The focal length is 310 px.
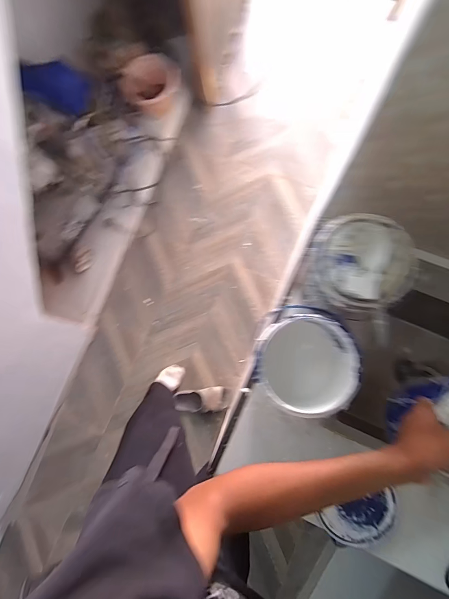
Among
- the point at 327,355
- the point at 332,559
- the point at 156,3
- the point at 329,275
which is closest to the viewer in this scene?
the point at 329,275

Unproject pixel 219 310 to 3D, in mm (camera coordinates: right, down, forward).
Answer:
(-25, 60, 1519)

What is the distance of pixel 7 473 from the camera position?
1269 mm

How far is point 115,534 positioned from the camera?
196 mm

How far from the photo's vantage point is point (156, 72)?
4.929 feet

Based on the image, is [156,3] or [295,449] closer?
[295,449]

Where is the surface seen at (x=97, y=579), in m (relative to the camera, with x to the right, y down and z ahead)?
(-0.075, 0.166, 0.169)

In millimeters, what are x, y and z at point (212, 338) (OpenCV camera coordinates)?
(-60, 201, 1507)

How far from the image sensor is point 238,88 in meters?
1.73

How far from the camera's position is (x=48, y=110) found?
4.318 feet

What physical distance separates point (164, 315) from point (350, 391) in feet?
3.94

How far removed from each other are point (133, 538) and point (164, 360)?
52.90 inches

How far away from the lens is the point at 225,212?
1.62 m

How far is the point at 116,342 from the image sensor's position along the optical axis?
4.942 ft

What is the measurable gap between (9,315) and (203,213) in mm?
1008

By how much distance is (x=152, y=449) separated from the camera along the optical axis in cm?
67.7

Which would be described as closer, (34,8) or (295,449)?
(295,449)

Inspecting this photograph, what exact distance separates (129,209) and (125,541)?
5.119 feet

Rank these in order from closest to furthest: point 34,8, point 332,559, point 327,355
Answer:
point 327,355 → point 332,559 → point 34,8

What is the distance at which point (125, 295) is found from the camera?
1.53 m

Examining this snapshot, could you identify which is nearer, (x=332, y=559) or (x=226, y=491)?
(x=226, y=491)

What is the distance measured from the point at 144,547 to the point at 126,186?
1586 millimetres

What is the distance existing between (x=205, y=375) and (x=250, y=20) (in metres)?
2.06
